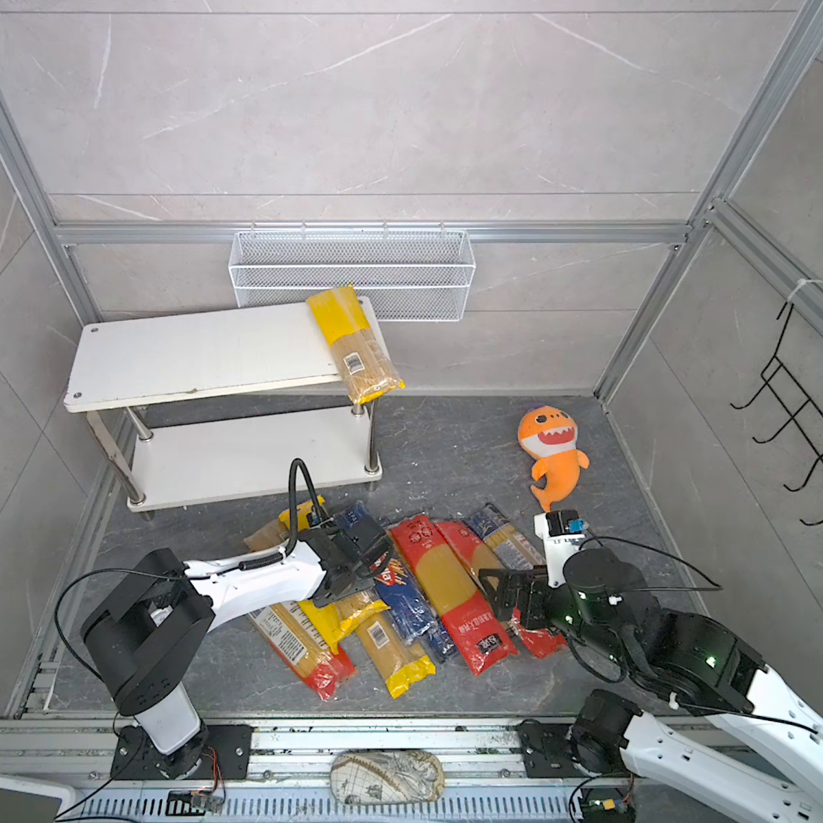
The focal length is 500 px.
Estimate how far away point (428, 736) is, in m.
0.767
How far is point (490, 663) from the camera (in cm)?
78.5
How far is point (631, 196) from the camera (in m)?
0.910
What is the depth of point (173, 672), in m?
0.468
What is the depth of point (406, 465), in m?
1.102
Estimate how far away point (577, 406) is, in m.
1.229
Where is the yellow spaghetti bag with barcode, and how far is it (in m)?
(366, 372), 0.730 m
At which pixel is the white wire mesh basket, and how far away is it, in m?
(429, 284), 0.899 m
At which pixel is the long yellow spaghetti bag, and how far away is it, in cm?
(401, 663), 80.8 cm
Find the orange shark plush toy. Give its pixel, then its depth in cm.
(548, 434), 104.6 cm
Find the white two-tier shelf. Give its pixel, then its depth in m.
(217, 409), 1.210 m
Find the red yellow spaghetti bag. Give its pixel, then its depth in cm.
(478, 631), 80.7 cm
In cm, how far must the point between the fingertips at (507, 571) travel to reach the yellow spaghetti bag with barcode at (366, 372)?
34.9
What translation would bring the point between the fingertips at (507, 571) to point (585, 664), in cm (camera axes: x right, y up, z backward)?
5.9, -8.4, 10.8
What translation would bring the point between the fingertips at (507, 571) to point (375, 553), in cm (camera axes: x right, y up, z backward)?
-18.8, 2.6, 0.4
